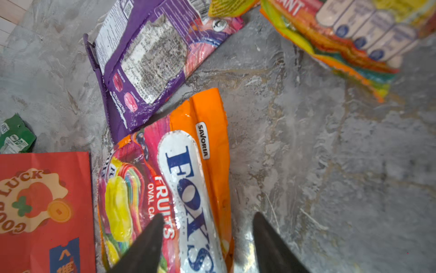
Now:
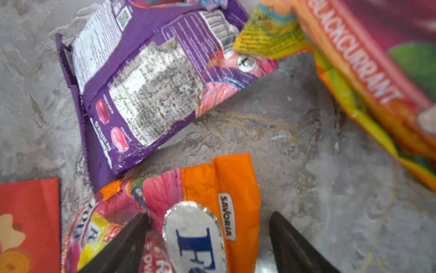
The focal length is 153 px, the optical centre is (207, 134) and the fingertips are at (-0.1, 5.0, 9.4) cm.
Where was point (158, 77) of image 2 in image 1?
[154, 47]
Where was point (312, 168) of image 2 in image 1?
[279, 101]
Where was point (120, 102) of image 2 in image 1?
[128, 71]
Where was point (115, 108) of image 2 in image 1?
[126, 77]
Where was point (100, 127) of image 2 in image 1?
[116, 95]
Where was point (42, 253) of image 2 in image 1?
[79, 204]
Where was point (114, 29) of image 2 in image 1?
[122, 19]
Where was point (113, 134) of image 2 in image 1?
[125, 98]
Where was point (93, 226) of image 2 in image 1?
[112, 165]
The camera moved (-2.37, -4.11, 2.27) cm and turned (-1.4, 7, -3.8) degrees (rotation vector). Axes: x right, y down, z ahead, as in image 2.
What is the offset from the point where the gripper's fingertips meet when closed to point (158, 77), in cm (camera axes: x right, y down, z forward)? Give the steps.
In image 1: (154, 47)
Lens distortion: small
With the camera's turn undone = (154, 47) rotated by (1.4, -7, 3.8) degrees = (138, 33)
Parallax in y = 33 - 77 = -44 px
Pixels from centre = 33 - 134 = -101 px
Depth = (focal length * move down - pixels from centre * move ahead) / parallax = (153 * (-4.11) - (-101) * 2.27) / (-44) = (-628.83 - (-229.27)) / (-44) = -399.56 / (-44) = 9.1 cm
Right of the camera: about -2.9 cm
Down from the camera: about -3.1 cm
Offset = (right, down, depth) - fingertips = (-2.9, -3.1, 9.1) - (-0.1, 5.0, 9.4) = (-2.8, -8.1, -0.3) cm
Between the fingers? no
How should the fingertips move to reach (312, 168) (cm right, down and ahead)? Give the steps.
In image 1: (279, 101)
Lens distortion: small
With the camera's turn undone = (279, 101) rotated by (1.4, -7, 3.8) degrees = (260, 103)
Parallax in y = 103 - 168 = -65 px
Pixels from centre = 103 - 134 = -31 px
Depth = (focal length * move down - pixels from centre * move ahead) / parallax = (153 * (-4.11) - (-31) * 2.27) / (-65) = (-628.83 - (-70.37)) / (-65) = -558.46 / (-65) = 8.6 cm
Right of the camera = (x - centre x) * depth / focal length = (312 - 207) * 8.6 / 153 = 5.9 cm
Down from the camera = (y - centre y) * depth / focal length = (168 - 134) * 8.6 / 153 = 1.9 cm
Offset = (right, down, depth) - fingertips = (5.9, 1.9, 8.6) - (-0.1, 5.0, 9.4) = (6.0, -3.1, -0.8) cm
Between the fingers? no
